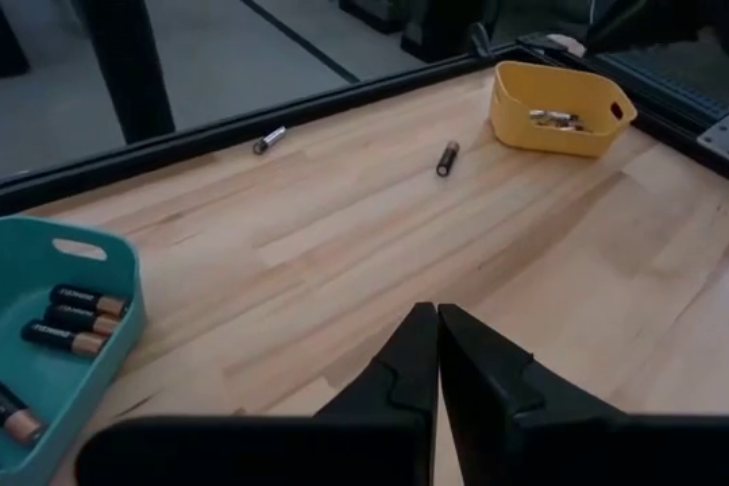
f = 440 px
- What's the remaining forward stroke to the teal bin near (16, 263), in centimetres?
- 15.3 centimetres
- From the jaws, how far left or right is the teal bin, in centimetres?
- 24.8 centimetres to the left
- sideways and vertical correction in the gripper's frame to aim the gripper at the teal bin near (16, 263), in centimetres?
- 24.8 centimetres to the left, 4.7 centimetres down
